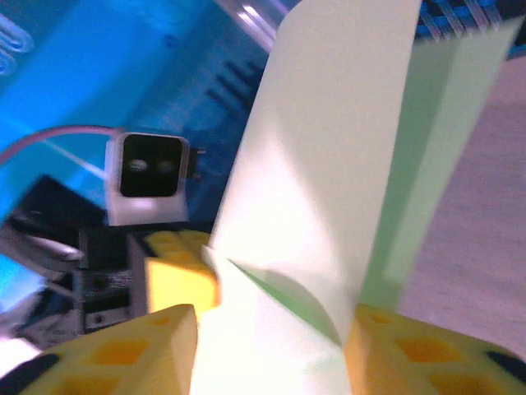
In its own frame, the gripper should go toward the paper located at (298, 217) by 10 mm to the right and 21 mm up.
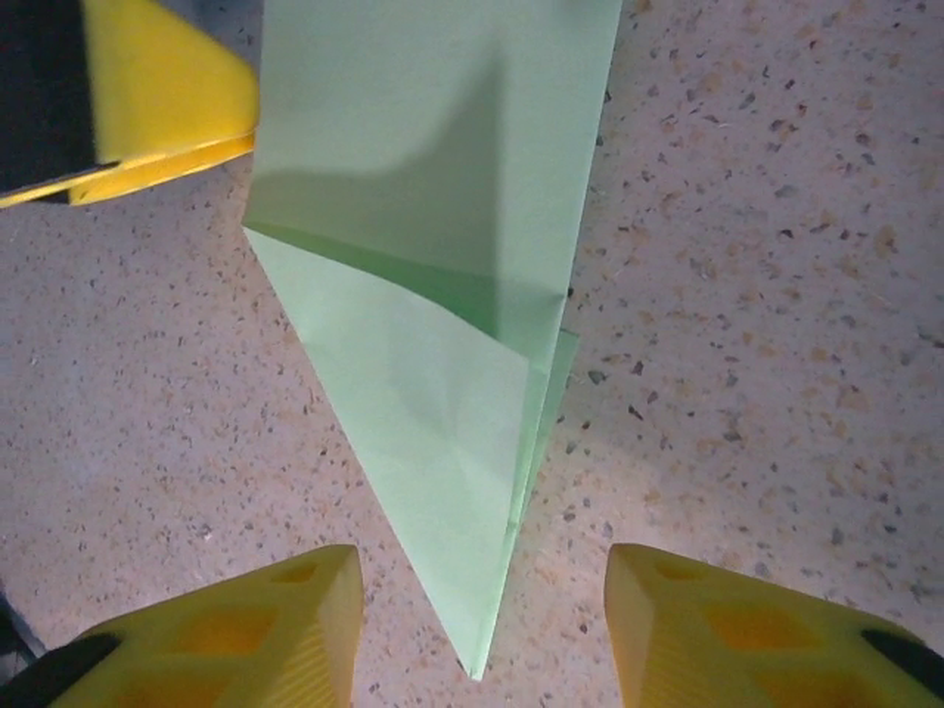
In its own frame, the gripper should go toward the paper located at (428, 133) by 13 mm to the left and 59 mm up.
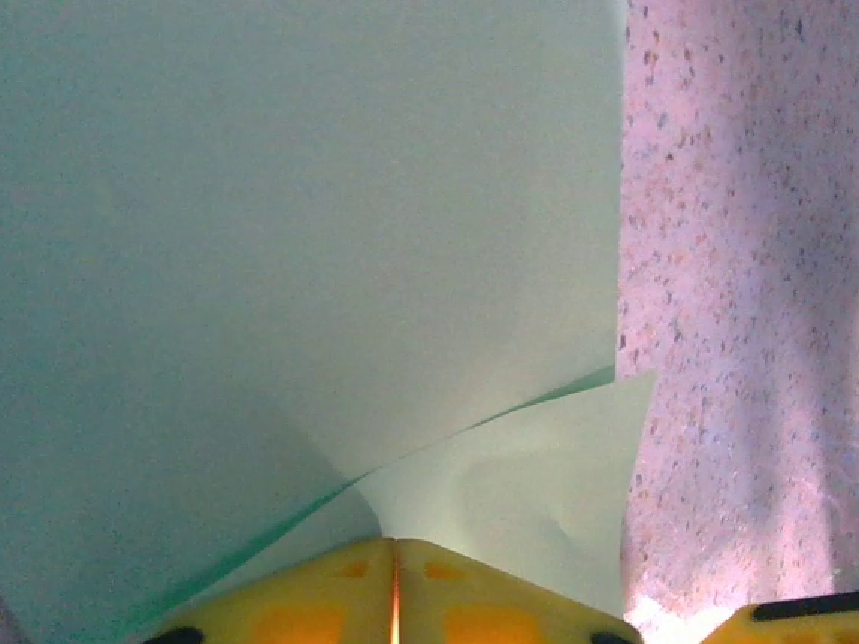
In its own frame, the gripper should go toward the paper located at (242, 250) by 19 mm to the left and 52 mm up.
